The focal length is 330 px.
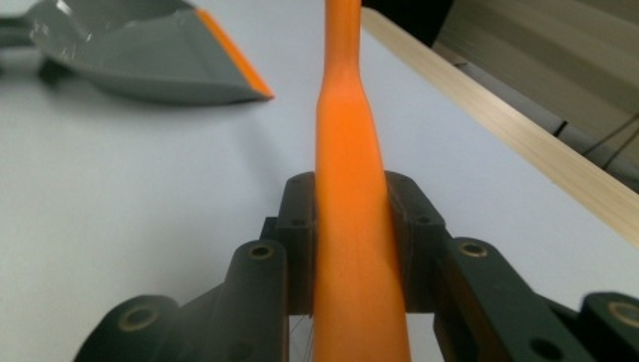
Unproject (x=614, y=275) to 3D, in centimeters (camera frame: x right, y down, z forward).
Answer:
(17.1, 5.5, 18.9)

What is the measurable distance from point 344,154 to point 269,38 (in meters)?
0.295

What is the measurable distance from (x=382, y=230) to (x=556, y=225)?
0.188 metres

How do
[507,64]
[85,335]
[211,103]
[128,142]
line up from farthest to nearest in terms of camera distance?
[507,64] > [211,103] > [128,142] > [85,335]

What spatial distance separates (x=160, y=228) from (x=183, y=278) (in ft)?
0.107

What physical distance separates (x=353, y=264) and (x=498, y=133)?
289 mm

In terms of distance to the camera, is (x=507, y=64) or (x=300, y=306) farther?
(x=507, y=64)

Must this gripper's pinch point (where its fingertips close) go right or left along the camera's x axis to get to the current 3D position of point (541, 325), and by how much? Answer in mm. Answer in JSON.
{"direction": "right", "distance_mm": 24}

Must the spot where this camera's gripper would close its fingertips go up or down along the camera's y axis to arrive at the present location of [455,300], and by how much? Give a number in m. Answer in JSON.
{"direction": "down", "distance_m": 0.017}

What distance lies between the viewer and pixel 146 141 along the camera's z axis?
21.4cm

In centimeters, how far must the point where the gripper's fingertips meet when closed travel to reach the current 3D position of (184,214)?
10.6

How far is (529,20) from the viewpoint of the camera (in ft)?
3.857

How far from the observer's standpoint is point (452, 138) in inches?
10.32

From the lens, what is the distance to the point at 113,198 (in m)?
0.180

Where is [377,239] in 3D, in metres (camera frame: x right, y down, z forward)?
(0.015, 0.015, 0.082)

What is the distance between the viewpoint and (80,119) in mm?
220

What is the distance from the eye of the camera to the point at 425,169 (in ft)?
0.761

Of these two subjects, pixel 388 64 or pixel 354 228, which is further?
pixel 388 64

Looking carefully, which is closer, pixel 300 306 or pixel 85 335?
pixel 300 306

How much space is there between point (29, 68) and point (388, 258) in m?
0.311

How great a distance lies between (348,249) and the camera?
0.080 meters

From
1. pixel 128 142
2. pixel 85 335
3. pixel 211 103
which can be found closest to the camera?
pixel 85 335

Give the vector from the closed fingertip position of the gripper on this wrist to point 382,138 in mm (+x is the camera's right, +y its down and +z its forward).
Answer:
(39, -39, 138)

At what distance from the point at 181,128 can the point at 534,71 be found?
4.530 ft

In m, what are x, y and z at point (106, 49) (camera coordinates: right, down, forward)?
(-0.182, -0.112, 0.278)

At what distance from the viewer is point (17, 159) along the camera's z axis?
0.189 m

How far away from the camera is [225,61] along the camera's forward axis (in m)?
0.289
